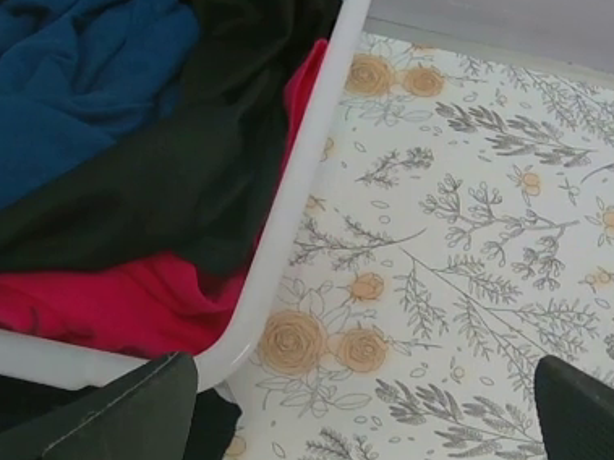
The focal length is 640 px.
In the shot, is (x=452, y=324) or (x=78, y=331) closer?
(x=78, y=331)

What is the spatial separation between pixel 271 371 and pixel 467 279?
12.9 centimetres

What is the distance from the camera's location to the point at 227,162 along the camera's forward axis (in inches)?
11.84

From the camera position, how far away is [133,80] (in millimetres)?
318

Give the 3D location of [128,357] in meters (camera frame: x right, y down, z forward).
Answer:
(-0.071, 0.051, 0.257)

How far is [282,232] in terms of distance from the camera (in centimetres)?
28.2

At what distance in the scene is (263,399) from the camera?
0.348 metres

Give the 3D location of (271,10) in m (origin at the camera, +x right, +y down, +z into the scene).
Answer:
(-0.018, -0.117, 0.356)

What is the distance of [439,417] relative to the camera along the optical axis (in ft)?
1.110

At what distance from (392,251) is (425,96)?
0.124 metres

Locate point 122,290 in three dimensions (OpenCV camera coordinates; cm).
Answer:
(-8.1, 2.7, 28.7)

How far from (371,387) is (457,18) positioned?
282 mm

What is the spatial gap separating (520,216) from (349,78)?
6.07 inches

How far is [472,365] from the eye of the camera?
352mm

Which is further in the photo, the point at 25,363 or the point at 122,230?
the point at 122,230

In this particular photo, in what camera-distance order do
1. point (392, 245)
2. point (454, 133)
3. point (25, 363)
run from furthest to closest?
point (454, 133)
point (392, 245)
point (25, 363)

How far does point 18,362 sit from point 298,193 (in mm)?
135

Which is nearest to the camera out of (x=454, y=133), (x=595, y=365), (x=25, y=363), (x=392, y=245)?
(x=25, y=363)

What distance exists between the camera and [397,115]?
0.439 metres

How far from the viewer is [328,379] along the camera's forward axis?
351mm

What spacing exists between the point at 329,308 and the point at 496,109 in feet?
0.616

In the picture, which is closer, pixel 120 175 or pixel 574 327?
pixel 120 175

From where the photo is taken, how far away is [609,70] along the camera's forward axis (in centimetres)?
45.4
